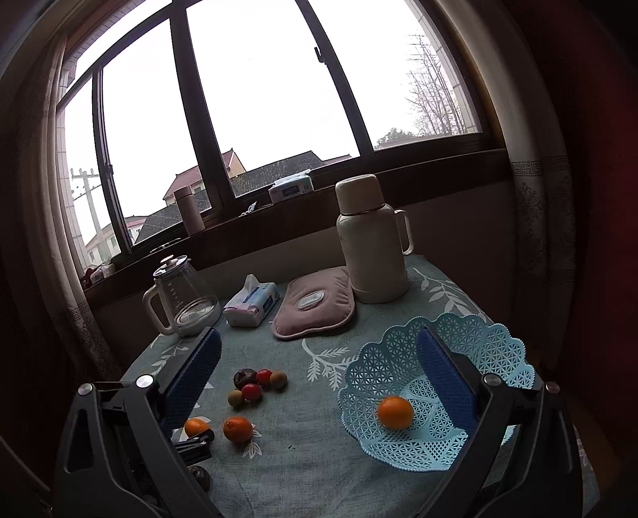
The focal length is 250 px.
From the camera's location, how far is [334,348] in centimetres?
39.3

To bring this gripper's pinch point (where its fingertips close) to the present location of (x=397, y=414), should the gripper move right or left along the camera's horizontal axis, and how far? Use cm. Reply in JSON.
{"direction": "right", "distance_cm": 8.4}

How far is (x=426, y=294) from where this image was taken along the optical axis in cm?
43.9

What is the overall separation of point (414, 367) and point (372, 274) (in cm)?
21.7

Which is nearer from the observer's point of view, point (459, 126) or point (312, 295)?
point (312, 295)

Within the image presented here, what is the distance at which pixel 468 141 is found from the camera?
725 mm

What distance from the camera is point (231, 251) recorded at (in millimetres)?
745

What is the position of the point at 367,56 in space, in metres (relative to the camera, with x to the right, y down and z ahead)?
(0.191, -0.759, 0.659)

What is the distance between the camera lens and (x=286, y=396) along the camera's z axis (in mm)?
322

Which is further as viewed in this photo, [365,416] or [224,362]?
[224,362]

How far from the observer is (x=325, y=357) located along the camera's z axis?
37.6 centimetres

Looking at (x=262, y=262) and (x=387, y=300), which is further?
(x=262, y=262)

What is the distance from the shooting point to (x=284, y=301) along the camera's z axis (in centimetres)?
57.2

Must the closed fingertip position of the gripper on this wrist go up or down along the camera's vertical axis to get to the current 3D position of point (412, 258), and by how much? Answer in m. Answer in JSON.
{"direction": "up", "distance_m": 0.043}

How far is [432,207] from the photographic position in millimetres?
701

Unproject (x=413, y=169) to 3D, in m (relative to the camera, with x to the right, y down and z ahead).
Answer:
(0.293, -0.279, 0.665)

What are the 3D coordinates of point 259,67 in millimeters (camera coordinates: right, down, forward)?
(-213, -730, 692)

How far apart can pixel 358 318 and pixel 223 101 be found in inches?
34.71

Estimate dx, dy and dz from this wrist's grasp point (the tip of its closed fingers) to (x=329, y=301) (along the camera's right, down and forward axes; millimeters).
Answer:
(25, 40, 336)

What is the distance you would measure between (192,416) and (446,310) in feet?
1.52

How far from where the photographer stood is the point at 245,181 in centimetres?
83.6

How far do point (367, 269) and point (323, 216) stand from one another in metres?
0.29

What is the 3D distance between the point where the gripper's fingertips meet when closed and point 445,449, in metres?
0.20

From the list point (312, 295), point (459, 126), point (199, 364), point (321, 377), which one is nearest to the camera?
point (199, 364)

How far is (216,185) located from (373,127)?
0.60m

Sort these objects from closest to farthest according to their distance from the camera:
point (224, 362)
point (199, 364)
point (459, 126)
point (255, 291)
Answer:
point (199, 364) → point (224, 362) → point (255, 291) → point (459, 126)

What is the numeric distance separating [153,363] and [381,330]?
531 millimetres
